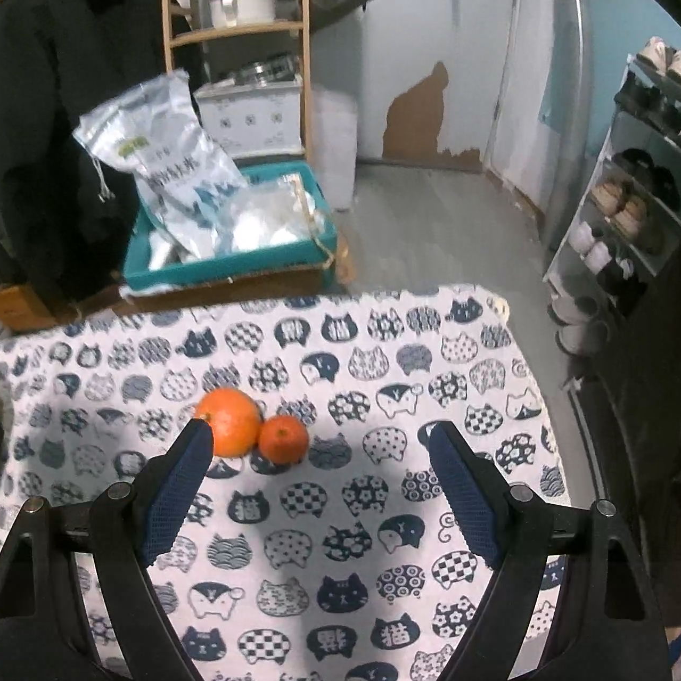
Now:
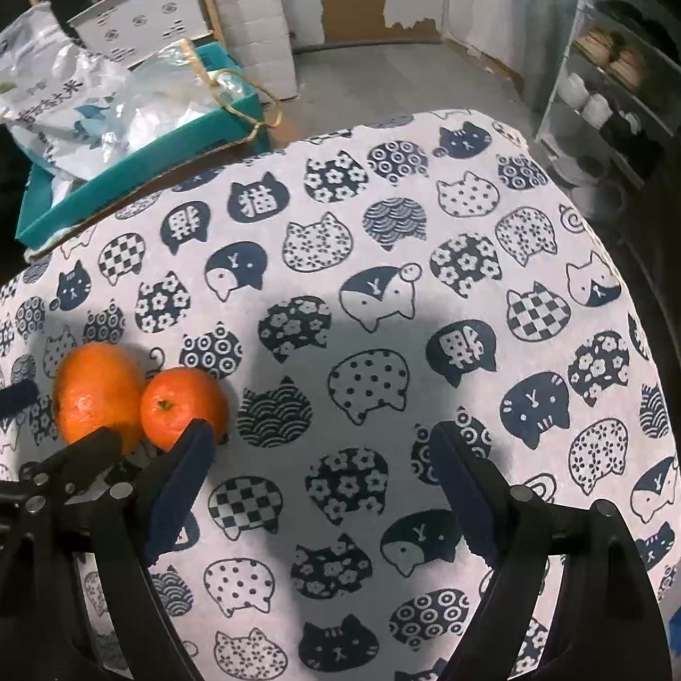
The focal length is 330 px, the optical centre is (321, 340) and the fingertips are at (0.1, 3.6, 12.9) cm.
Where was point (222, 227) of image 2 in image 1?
[316, 340]
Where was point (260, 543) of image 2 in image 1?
[308, 522]
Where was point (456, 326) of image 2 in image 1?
[436, 422]
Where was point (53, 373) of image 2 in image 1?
[169, 396]
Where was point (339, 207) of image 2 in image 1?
[384, 345]
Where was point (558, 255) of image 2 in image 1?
[504, 389]
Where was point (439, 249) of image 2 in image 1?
[435, 379]
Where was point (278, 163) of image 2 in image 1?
[354, 308]
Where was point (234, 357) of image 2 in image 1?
[312, 417]
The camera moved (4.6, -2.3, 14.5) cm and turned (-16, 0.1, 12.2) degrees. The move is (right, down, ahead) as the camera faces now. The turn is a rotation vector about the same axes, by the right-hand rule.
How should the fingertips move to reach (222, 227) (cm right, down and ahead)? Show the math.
In image 1: (316, 340)
Lens distortion: too large to triangulate
Depth by eye: about 19.1 cm
Right of the camera: about -6.2 cm
Down from the camera: about -7.1 cm
Offset = (right, down, depth) - fingertips = (-6.2, -7.1, 19.1) - (0.1, 3.6, 12.9) = (-6.3, -10.7, 6.2) cm
Between the fingers? no
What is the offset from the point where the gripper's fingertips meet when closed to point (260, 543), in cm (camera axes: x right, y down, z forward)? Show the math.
In image 1: (308, 522)
Lens distortion: significant, but it mostly cancels in the depth
Without the rotation = (308, 522) rotated by (16, -0.1, -12.2) degrees = (334, 415)
Disparity in y = 415 - 543 = -128 px
Pixels from centre = 415 - 340 = 75 px
Depth = (focal length * move down - pixels from centre * move ahead) / disparity = (330 * (-2.3) - 75 * 14.5) / (-128) = (-759 - 1087.5) / (-128) = -1846.5 / (-128) = 14.4 cm
Right of the camera: about -3.1 cm
Down from the camera: about 10.4 cm
Offset = (right, down, depth) - fingertips = (-3.1, 10.4, 14.4) - (0.1, 3.6, 12.9) = (-3.2, 6.8, 1.5) cm
Between the fingers? no
